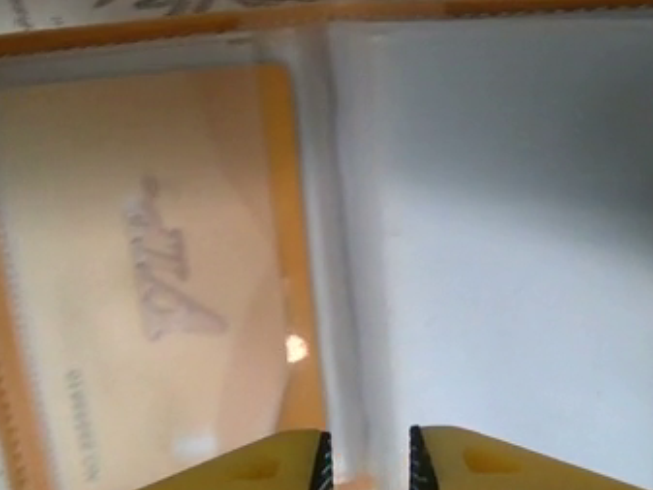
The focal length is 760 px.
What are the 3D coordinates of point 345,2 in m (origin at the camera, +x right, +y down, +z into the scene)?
(0.004, -0.045, 0.136)

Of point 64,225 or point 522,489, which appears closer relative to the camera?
point 522,489

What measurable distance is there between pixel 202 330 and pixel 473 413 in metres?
0.05

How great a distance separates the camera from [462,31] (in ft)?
0.40

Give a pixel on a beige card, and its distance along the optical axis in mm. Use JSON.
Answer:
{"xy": [134, 291], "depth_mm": 147}

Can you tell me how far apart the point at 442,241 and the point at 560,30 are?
4.1cm

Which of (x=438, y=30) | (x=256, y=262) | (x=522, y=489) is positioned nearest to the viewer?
(x=522, y=489)

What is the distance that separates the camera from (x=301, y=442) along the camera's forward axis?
0.283 feet

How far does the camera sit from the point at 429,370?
0.14 m

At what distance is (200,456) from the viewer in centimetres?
15.9

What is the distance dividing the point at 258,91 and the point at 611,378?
0.08 meters

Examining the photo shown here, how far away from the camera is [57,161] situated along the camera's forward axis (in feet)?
0.45

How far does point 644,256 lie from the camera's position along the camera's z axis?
11.6cm

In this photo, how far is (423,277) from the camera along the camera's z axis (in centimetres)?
13.7

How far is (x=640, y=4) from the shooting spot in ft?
0.35

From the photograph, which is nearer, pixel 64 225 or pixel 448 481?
pixel 448 481

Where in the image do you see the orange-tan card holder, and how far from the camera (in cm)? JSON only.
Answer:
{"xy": [512, 233], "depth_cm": 12.5}

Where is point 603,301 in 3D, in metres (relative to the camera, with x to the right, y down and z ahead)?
(0.045, 0.009, 0.121)
